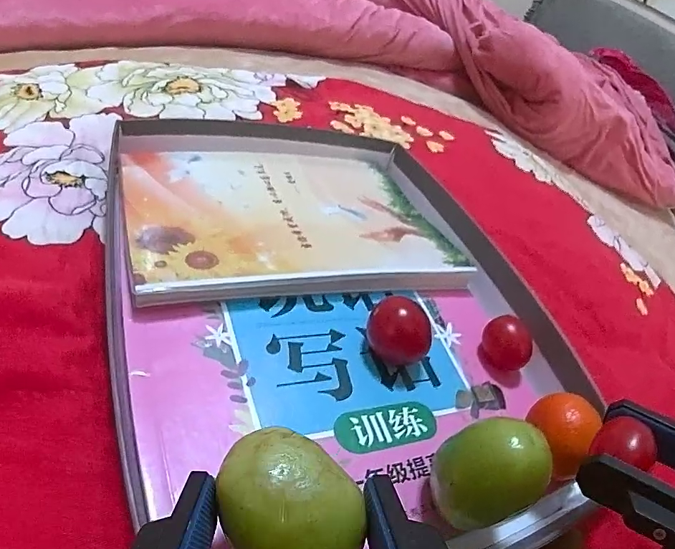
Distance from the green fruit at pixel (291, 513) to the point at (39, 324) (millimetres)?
141
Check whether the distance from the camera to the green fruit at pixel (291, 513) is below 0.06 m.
Nope.
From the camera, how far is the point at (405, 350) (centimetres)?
19.5
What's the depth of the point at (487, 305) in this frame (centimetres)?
27.2
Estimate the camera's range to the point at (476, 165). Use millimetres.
429
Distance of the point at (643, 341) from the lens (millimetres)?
324
